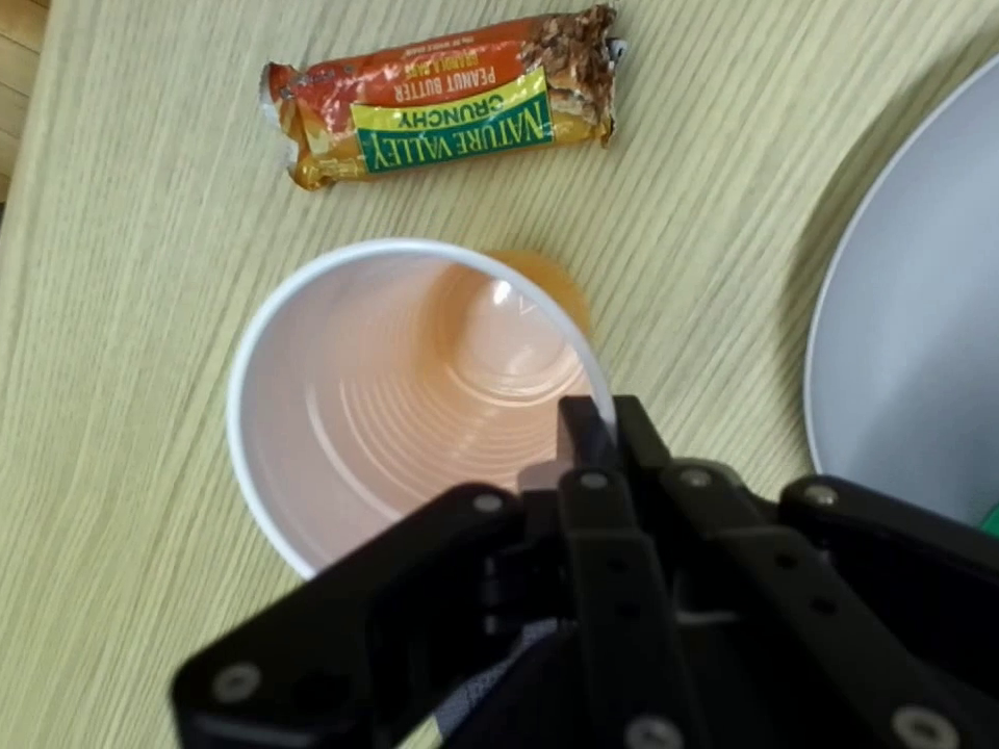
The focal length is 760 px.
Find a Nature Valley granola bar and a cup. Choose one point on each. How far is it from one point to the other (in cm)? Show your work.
Nature Valley granola bar: pixel (446, 99), depth ~ 26.1 cm
Cup: pixel (405, 386), depth ~ 24.5 cm
Difference in the image plane ~ 9.9 cm
Depth difference = 26.1 - 24.5 = 1.6 cm
Distance = sqrt(difference in the image plane**2 + depth difference**2) = sqrt(9.9**2 + 1.6**2) = 10.0 cm
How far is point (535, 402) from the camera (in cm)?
27.4
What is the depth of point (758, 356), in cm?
29.9
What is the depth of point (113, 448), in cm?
34.6
